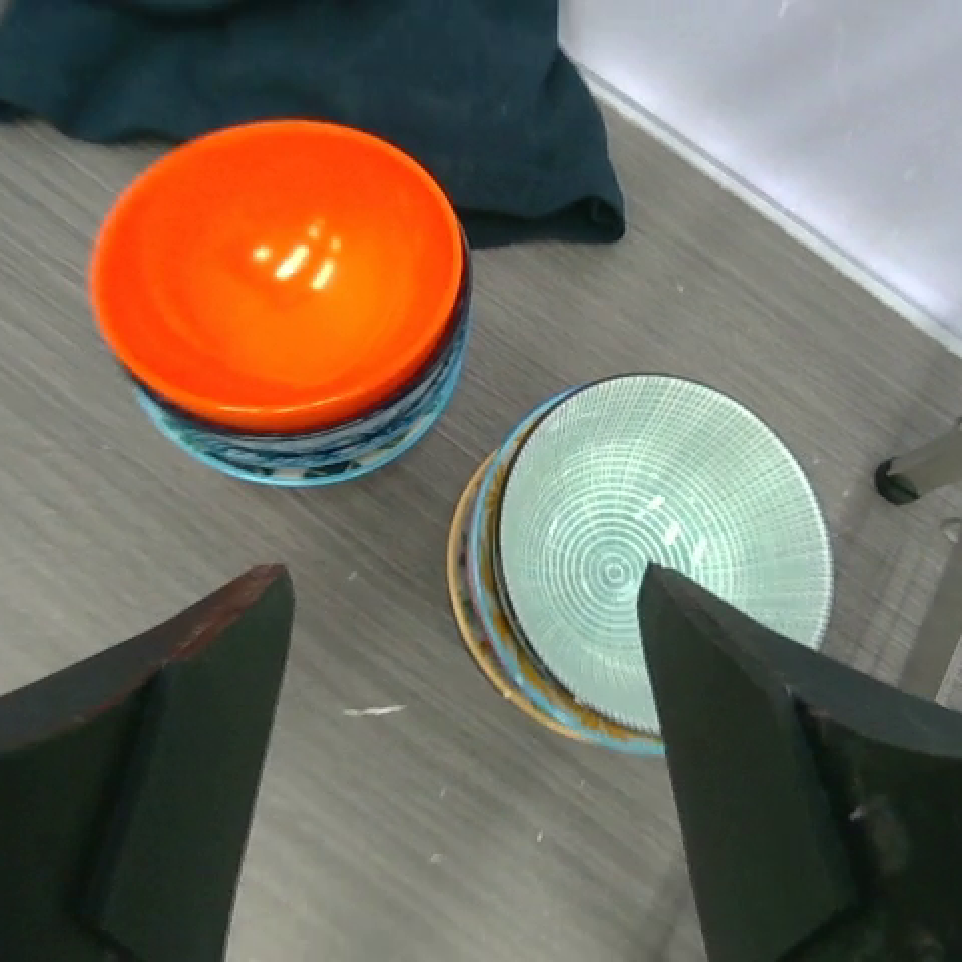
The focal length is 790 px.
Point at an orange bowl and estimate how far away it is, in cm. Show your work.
Position in the image: (277, 269)
Edges: (91, 276), (461, 276)
Size in pixels = 461 - 91 = 370 px
Actual size ≈ 11.2 cm
Depth = focal length × actual size / size in pixels = 790 × 11.2 / 370 = 23.9 cm
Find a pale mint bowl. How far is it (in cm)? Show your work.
Position in the image: (648, 469)
Edges: (514, 614), (798, 465)
Size in pixels = √((798 - 514)² + (614 - 465)²) = 321 px
Actual size ≈ 10.5 cm
Depth = focal length × actual size / size in pixels = 790 × 10.5 / 321 = 25.8 cm
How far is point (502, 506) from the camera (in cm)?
24.8
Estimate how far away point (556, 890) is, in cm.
30.9
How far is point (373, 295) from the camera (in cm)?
25.9
